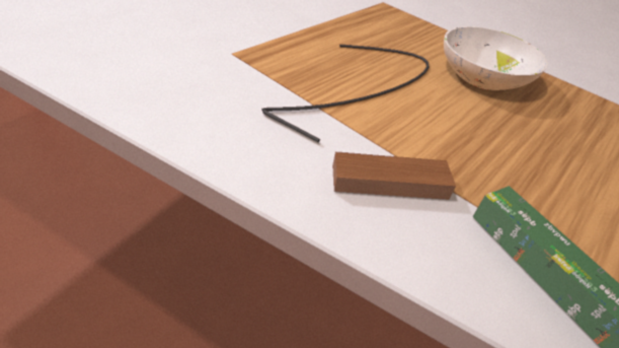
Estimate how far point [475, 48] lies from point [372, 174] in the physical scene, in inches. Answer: 10.9 in
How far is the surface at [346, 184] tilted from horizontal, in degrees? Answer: 90 deg
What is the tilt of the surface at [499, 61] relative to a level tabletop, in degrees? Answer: 39 deg
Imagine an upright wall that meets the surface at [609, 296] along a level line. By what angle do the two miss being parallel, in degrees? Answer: 90 deg
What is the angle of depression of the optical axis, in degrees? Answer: 43 deg
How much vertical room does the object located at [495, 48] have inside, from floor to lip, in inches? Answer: 1.2 in
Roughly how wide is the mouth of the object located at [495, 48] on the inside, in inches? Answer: 4.1 in
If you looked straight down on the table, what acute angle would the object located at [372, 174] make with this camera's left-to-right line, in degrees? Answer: 0 deg
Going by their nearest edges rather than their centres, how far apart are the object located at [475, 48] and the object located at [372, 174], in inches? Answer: 5.4 in
